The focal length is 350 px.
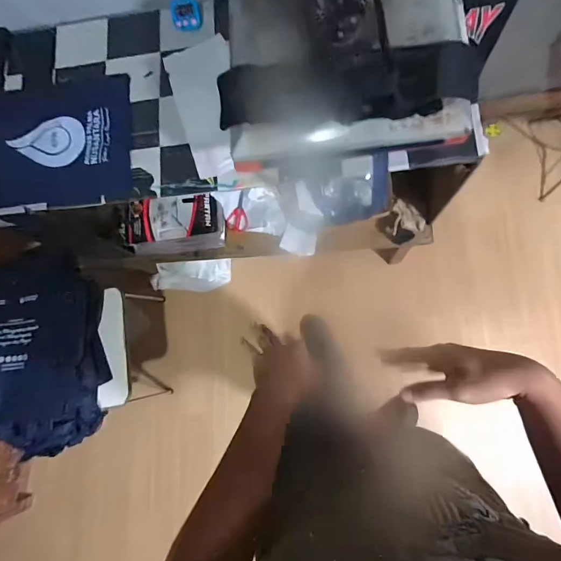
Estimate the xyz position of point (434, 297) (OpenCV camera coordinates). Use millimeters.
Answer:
(646, 69, 1423)

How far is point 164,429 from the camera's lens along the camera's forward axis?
1.517m

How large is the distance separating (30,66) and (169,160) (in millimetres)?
524

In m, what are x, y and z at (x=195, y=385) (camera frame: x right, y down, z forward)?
(-0.378, 0.472, 1.572)

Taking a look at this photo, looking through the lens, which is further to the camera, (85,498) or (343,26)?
(85,498)

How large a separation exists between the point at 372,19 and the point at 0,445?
179.6 centimetres

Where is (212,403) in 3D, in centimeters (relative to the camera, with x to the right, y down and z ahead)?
(-30.0, 54.6, 155.3)

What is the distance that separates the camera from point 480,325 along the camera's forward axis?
1366 millimetres

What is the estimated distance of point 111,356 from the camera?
114.7 cm

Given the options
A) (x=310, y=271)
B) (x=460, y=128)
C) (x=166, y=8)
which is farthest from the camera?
(x=310, y=271)

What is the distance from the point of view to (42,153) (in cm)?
88.0

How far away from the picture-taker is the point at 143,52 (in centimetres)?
89.9

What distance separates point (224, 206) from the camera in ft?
4.115

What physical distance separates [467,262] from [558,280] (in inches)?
14.18

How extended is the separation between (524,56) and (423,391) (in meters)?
1.804

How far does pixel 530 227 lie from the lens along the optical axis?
1438 mm

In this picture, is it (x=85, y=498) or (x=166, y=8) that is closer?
(x=166, y=8)

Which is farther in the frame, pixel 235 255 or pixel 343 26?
pixel 235 255

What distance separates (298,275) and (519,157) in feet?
3.720

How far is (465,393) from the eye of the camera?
0.369 m

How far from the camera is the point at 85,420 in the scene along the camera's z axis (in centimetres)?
111.5

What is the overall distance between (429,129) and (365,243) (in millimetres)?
672

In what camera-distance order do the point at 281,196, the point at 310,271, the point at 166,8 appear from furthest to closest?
the point at 310,271 > the point at 281,196 > the point at 166,8
